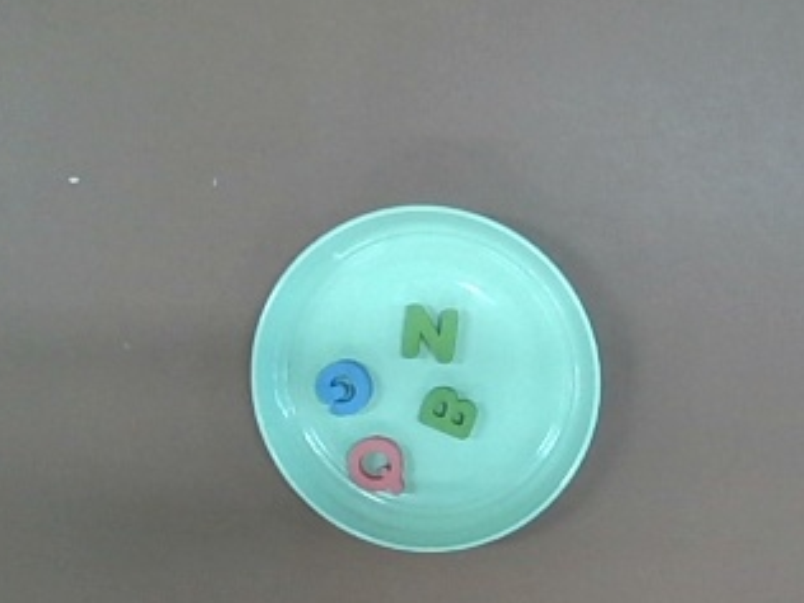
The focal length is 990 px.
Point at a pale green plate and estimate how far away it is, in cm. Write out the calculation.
Pixel: (479, 423)
Edges: (253, 379), (599, 379)
Span in the image = 599 − 253 = 346 px
True span ≈ 19.8 cm
Depth = focal length × true span ÷ span in the image = 990 × 19.8 ÷ 346 = 56.7 cm
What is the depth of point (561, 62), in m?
0.541
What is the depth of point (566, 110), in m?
0.547
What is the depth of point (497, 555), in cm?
60.5
